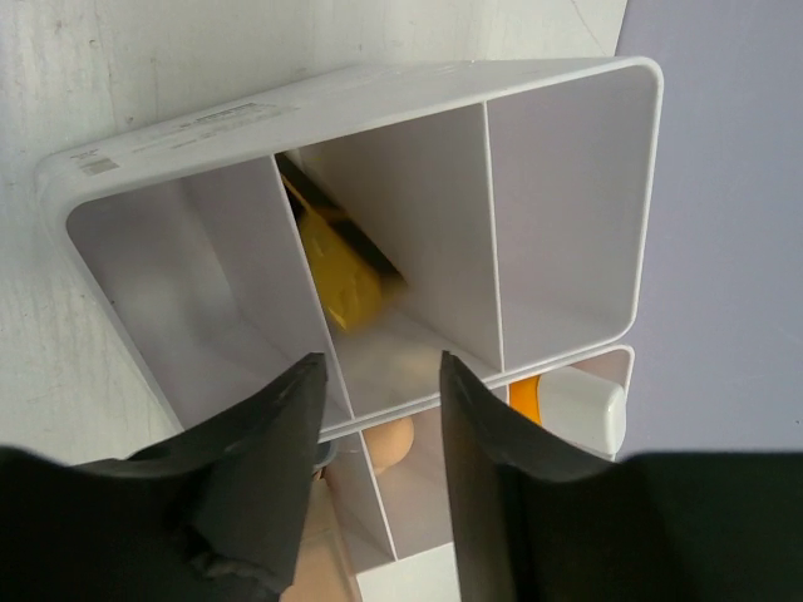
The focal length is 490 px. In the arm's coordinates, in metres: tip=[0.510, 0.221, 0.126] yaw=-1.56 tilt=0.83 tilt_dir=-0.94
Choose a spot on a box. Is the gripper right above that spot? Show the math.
Box: pixel (571, 188)
Where the gripper would land: (234, 270)
Gap right in the image: about 0.074 m
Gap up in the image: about 0.044 m
Image right, in the arm's axes = (cos(yaw), sin(yaw)) = (cos(-1.56), sin(-1.56)) = (0.011, -1.000)
Image up, in the arm's axes = (-sin(yaw), cos(yaw)) = (1.000, 0.011)
Move = gap right * image right + gap up * image up = 0.074 * (0.011, -1.000) + 0.044 * (1.000, 0.011) = (0.045, -0.074) m
New position = tip + move = (0.510, 0.221) + (0.045, -0.074) = (0.555, 0.147) m
Distance to move = sqrt(0.045^2 + (-0.074)^2) = 0.087 m
Lined up (within 0.02 m)? 0.087 >= 0.02, so no
